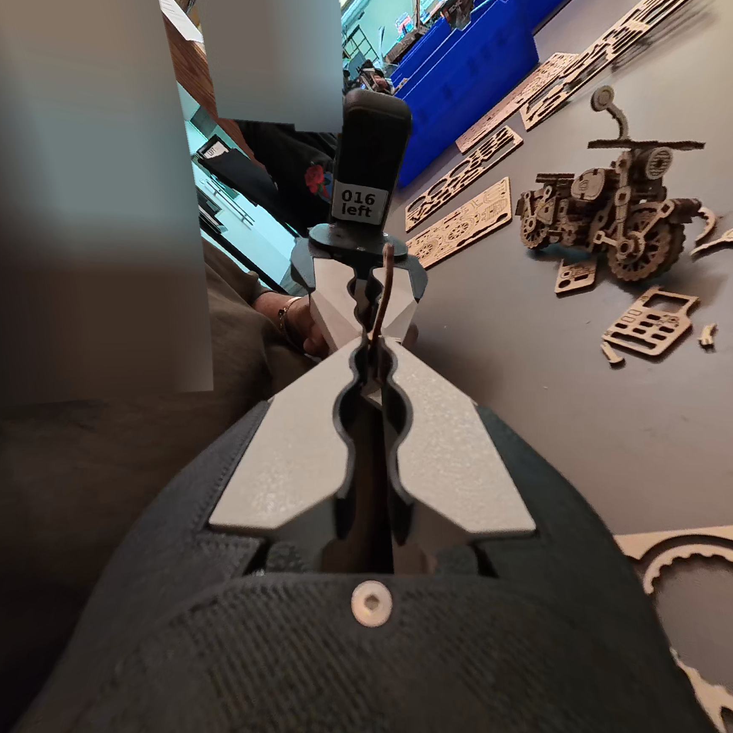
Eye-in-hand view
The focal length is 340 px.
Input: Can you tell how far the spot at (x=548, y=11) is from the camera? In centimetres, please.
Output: 66.2cm
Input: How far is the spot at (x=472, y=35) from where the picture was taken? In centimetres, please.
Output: 48.8cm
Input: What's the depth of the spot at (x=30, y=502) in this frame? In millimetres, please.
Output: 152mm
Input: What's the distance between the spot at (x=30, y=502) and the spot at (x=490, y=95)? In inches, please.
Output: 27.9in
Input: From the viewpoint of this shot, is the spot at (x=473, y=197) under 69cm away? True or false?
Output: true
